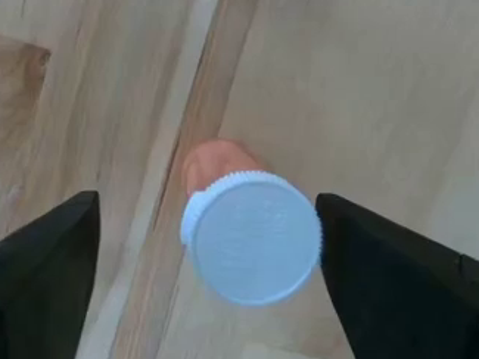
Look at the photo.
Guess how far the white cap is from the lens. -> 3.5 inches
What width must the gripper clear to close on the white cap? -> 1.0 inches
